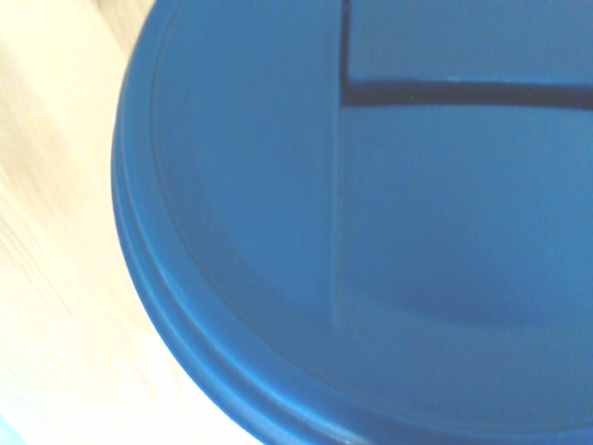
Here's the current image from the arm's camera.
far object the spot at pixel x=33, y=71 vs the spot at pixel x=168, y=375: the spot at pixel x=168, y=375
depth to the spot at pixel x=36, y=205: 14.7 inches
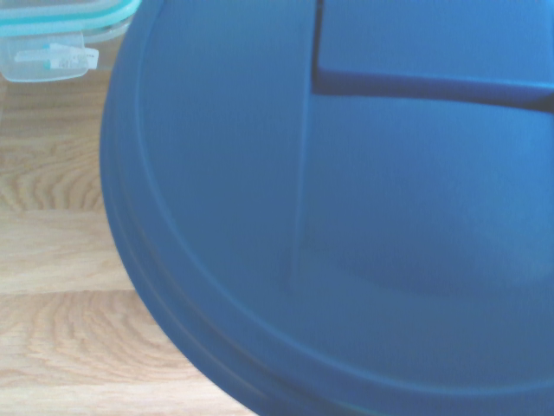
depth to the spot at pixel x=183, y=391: 11.1 inches
